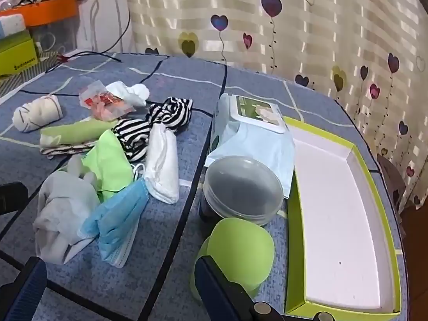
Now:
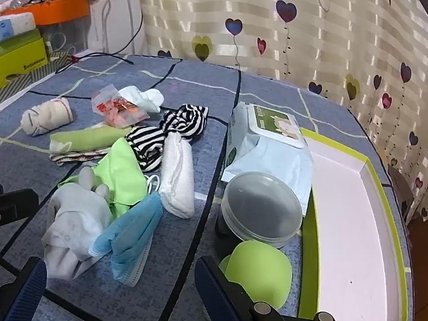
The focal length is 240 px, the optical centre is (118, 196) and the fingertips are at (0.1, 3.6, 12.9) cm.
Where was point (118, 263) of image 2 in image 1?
[105, 243]
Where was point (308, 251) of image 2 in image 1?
[294, 232]
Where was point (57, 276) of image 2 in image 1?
[48, 260]
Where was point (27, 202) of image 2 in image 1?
[16, 194]
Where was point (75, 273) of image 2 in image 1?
[66, 257]
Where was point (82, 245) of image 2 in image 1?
[71, 228]
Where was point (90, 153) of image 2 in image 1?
[79, 146]
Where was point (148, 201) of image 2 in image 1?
[133, 186]
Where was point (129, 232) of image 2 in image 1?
[115, 212]
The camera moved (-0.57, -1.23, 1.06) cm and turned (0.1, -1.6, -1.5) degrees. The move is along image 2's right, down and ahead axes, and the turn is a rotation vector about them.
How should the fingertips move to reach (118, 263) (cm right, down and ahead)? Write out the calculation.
Same point in image 1: (105, 243)
Lens distortion: small
Without the rotation = (105, 243) rotated by (-0.1, 1.6, 1.5) degrees = (110, 243)
Disparity in y = 243 - 263 = -20 px
Pixels from centre = 243 - 196 = 47 px
Depth = (focal length * move down - pixels from centre * move ahead) / disparity = (240 * (-1.23) - 47 * 1.06) / (-20) = (-295.2 - 49.82) / (-20) = -345.02 / (-20) = 17.3 cm
Right of the camera = (x - centre x) * depth / focal length = (118 - 118) * 17.3 / 240 = 0.0 cm
Down from the camera = (y - centre y) * depth / focal length = (263 - 196) * 17.3 / 240 = 4.8 cm
Offset = (right, down, depth) - fingertips = (0.0, 4.8, 17.3) - (0.1, 3.6, 12.9) = (-0.1, 1.2, 4.4) cm
If I closed now, would that point be between the fingertips? no
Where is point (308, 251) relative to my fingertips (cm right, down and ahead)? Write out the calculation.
Same point in image 1: (294, 232)
Lens distortion: too large to triangulate
Depth by eye ≈ 16.8 cm
Right of the camera ≈ 17.8 cm
Down from the camera ≈ 5.2 cm
Offset = (right, down, depth) - fingertips = (17.8, 5.2, 16.8) - (0.1, 3.6, 12.9) = (17.7, 1.6, 3.9) cm
If I closed now, would that point be between the fingertips? no
